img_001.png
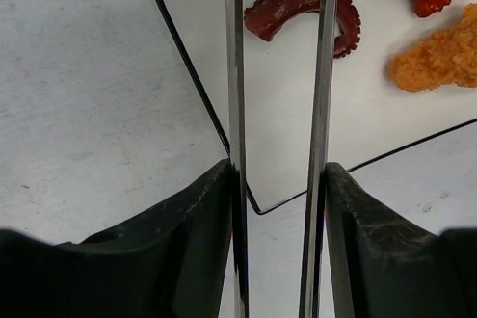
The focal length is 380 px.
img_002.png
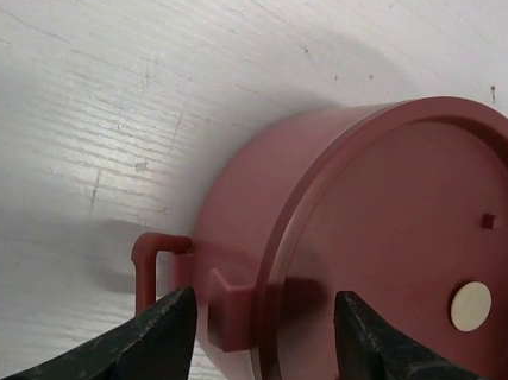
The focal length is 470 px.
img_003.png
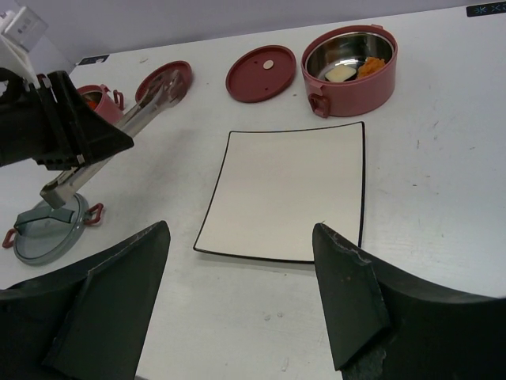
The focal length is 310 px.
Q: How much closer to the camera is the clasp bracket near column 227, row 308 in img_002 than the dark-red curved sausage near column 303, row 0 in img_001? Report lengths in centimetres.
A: 4.7 cm
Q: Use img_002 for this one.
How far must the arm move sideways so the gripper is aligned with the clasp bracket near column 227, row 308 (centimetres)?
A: 1.0 cm to the left
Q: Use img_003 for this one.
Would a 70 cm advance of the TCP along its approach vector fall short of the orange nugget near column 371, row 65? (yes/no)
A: no
